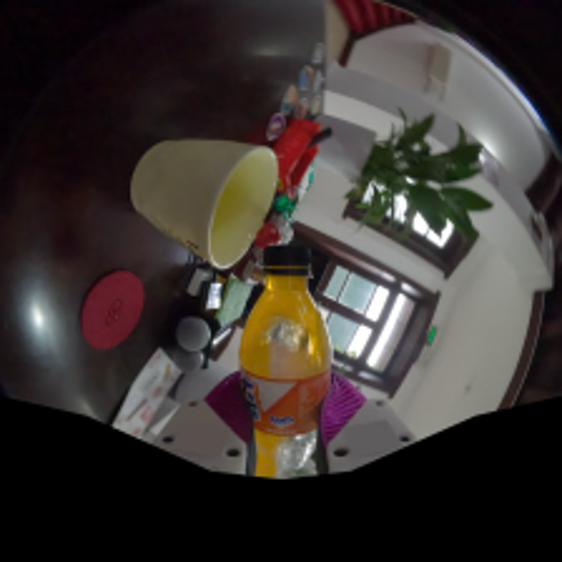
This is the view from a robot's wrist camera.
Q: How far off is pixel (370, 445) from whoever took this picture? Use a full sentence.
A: Measured from the camera, pixel (370, 445) is 6 centimetres away.
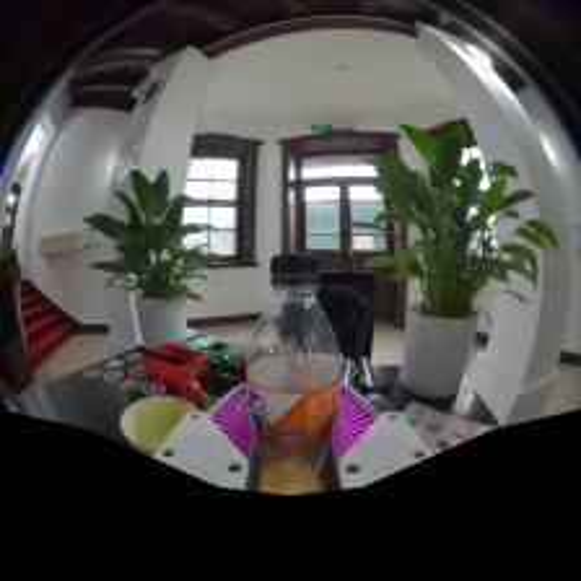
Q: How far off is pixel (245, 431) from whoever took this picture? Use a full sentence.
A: Measured from the camera, pixel (245, 431) is 9 centimetres away.
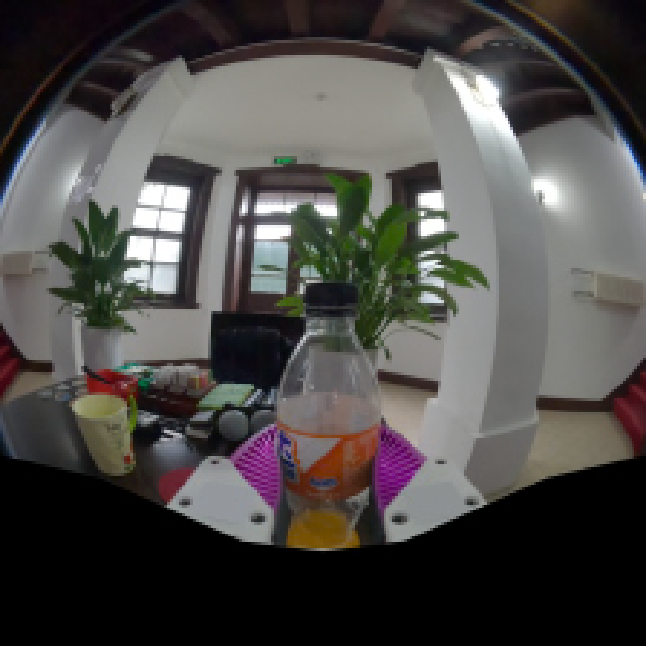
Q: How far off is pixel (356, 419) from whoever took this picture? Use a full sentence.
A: Measured from the camera, pixel (356, 419) is 10 centimetres away.
